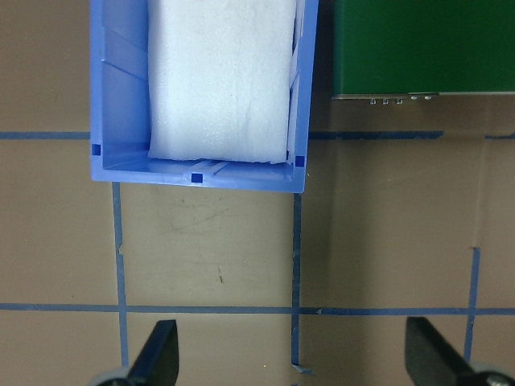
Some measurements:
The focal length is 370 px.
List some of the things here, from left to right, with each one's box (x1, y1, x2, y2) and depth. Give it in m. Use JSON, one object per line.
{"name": "blue plastic bin", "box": [91, 0, 318, 192], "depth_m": 0.380}
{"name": "white foam sheet", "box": [148, 0, 296, 163], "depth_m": 0.435}
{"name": "green box", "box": [333, 0, 515, 99], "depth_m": 0.391}

